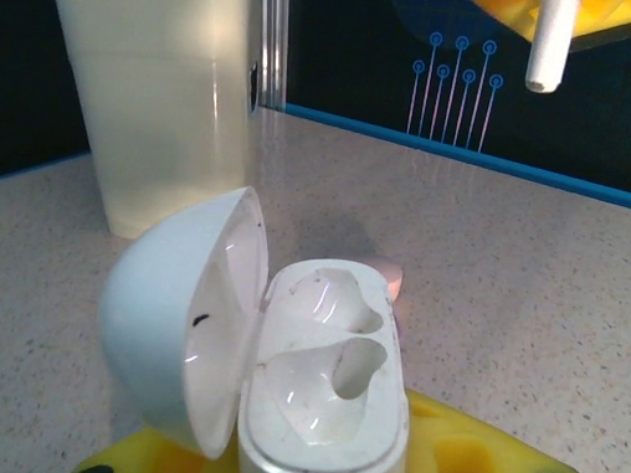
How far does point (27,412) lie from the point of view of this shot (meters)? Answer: Roughly 0.253 meters.
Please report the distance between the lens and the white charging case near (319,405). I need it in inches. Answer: Roughly 2.3 inches.
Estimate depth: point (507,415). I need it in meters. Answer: Roughly 0.269 meters.
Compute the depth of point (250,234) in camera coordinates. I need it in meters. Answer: Roughly 0.080 meters.
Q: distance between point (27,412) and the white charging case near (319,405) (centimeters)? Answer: Roughly 25.7 centimeters.
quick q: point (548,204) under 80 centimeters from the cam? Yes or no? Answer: Yes.
